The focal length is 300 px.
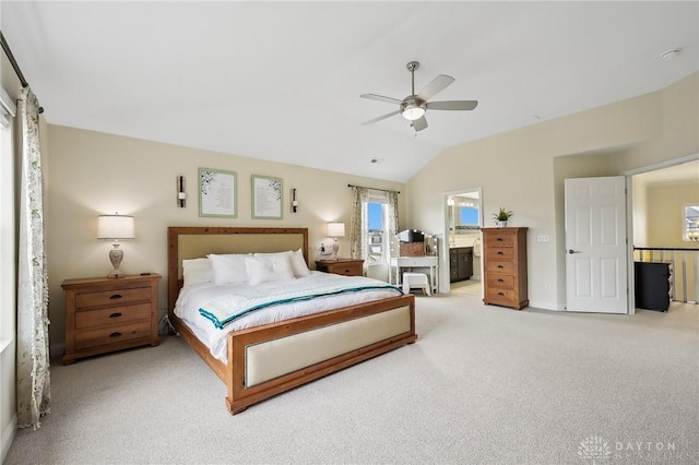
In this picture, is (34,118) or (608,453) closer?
(608,453)

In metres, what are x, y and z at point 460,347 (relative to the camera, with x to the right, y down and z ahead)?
(1.23, 1.28, 3.32)

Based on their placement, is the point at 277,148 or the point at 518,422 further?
the point at 277,148

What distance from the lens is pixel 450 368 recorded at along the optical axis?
2.82 m

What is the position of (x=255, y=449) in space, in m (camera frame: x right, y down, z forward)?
(-0.57, 1.30, 1.80)

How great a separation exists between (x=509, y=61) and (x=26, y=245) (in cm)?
459

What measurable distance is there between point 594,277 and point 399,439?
4.56 metres

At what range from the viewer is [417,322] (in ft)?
14.1

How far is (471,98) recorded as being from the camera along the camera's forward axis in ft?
13.3

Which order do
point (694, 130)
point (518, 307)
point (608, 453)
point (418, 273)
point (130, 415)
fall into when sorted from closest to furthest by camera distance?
point (608, 453), point (130, 415), point (694, 130), point (518, 307), point (418, 273)

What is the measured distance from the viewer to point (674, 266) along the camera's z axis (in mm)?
5395

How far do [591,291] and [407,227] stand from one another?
3.59m

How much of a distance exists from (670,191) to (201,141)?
9.92m

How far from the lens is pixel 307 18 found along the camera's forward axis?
231cm

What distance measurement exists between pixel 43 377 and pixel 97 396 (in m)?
0.44

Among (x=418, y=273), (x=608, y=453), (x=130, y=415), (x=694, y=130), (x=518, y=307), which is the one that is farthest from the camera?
(x=418, y=273)

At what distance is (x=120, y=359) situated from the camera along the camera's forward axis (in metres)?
3.09

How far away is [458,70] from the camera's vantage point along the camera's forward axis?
11.1 feet

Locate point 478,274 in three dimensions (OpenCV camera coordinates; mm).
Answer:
(3605, 1171, 8344)

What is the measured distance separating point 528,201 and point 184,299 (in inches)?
212

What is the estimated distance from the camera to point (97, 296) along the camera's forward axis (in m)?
3.12

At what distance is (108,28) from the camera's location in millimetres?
2084
